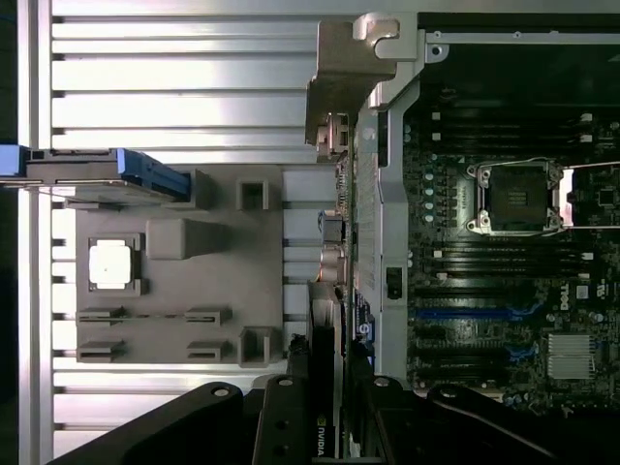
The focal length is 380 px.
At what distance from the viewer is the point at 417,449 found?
7.5 cm

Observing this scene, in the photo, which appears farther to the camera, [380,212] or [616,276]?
[616,276]

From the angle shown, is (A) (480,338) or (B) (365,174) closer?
(B) (365,174)

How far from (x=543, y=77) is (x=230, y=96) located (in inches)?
11.49

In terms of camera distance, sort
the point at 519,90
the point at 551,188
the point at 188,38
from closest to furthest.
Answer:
the point at 519,90
the point at 551,188
the point at 188,38

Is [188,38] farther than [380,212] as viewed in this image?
Yes

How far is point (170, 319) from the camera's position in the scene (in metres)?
0.385

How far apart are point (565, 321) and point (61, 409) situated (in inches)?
21.22

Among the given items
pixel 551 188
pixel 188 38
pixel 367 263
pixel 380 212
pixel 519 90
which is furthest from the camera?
pixel 188 38

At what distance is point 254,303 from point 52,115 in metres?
0.299

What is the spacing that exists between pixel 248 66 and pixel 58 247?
0.927 feet

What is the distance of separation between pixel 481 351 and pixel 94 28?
532mm

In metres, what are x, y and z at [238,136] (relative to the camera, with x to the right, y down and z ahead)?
(-0.075, -0.107, 0.405)

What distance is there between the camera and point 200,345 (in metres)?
0.388

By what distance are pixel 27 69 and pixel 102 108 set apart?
91mm

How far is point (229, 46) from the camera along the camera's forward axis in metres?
0.405

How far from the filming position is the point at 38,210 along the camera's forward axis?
1.341 feet

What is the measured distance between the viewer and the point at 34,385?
0.411 m

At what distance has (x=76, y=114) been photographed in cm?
40.9

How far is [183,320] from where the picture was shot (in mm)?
380

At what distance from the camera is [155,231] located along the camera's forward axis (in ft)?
0.854

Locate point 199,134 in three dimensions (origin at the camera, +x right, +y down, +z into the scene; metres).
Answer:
(-0.117, -0.110, 0.406)

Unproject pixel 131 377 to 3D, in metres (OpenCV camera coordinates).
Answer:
(-0.192, 0.151, 0.407)
